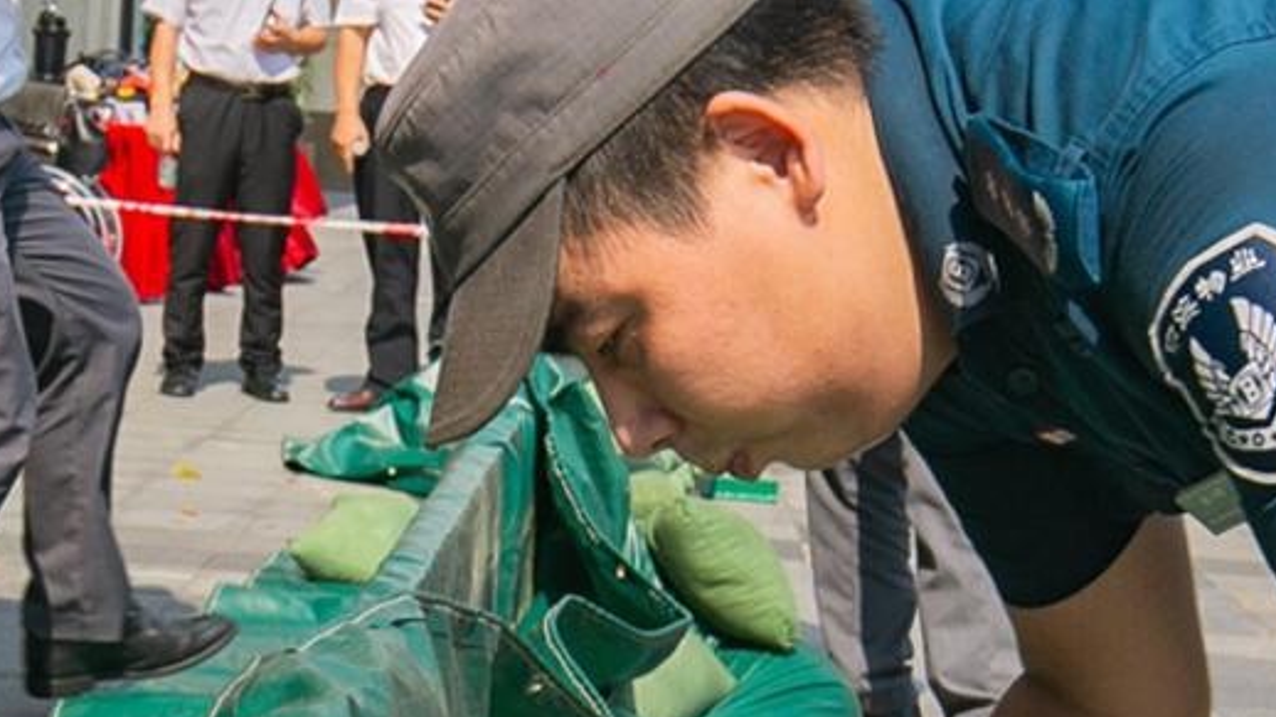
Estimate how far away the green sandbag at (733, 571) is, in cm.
590.6
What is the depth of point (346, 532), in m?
5.328
